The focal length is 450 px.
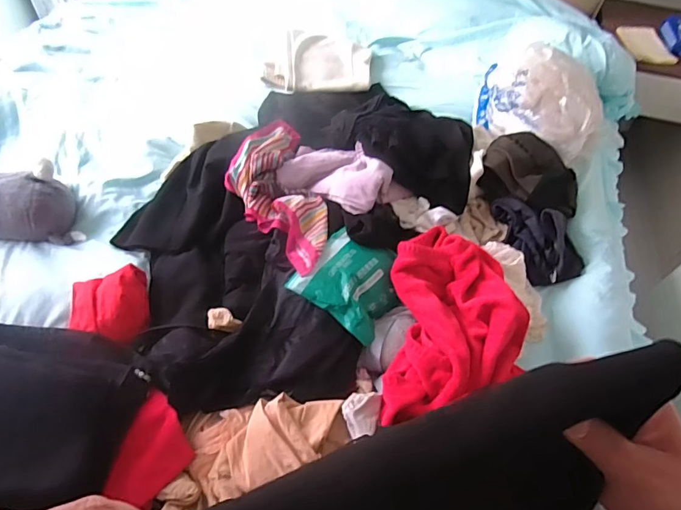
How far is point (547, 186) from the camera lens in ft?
3.377

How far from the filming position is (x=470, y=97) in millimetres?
1259

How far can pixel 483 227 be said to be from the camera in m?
1.055

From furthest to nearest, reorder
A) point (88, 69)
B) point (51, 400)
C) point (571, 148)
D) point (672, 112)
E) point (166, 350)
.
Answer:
point (672, 112) → point (88, 69) → point (571, 148) → point (166, 350) → point (51, 400)

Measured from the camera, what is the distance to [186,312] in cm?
83.4

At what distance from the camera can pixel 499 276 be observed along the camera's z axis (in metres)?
0.872

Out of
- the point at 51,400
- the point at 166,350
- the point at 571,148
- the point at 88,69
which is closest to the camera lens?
the point at 51,400

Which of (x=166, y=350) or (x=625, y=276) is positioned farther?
(x=625, y=276)

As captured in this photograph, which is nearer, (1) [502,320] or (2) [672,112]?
(1) [502,320]

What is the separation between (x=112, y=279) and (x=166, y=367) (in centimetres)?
20.4

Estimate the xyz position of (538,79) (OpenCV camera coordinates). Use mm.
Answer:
(473, -421, 1076)

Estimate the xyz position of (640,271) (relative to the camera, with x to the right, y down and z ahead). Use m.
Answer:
(1.331, 0.074, 1.997)

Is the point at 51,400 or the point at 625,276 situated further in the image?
the point at 625,276

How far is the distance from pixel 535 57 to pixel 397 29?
1.571 feet

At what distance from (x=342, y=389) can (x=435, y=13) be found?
1223mm

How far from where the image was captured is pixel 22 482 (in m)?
0.616

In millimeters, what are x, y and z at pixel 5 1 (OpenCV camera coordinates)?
(-1383, -1049, 1878)

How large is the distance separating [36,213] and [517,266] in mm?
969

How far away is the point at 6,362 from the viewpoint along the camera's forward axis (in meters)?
0.682

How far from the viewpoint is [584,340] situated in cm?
89.7

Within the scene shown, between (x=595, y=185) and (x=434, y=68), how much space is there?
0.570 meters

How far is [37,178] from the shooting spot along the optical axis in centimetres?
91.3

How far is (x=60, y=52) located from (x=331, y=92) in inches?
29.87
